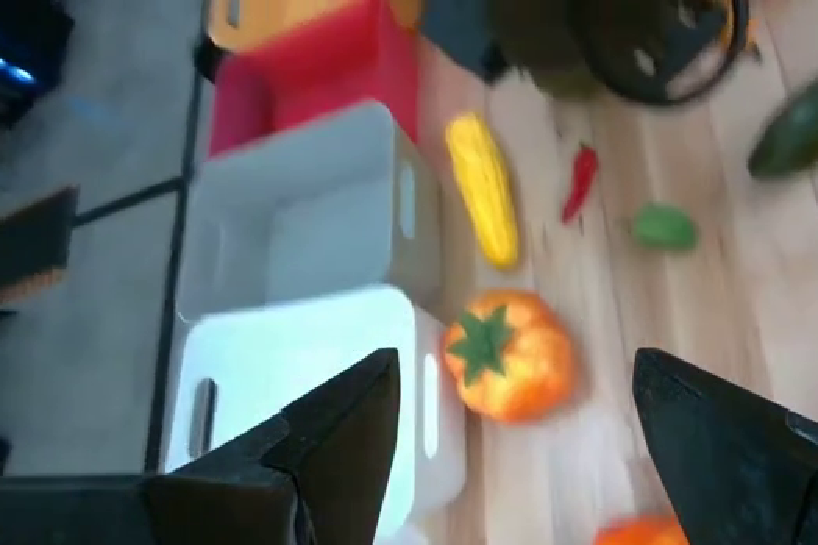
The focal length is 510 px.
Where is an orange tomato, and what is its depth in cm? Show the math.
Location: (508, 361)
Edges: (479, 295), (541, 418)
Size in the image = √((541 − 479)² + (418 − 295)²) = 138 px
Real size ≈ 8.0 cm
Distance = focal length × real size ÷ size in the image = 510 × 8.0 ÷ 138 = 29.6 cm
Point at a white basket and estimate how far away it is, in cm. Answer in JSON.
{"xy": [291, 350], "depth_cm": 41.8}
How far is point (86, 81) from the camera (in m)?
2.72
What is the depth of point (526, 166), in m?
0.38
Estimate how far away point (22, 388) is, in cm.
215.4
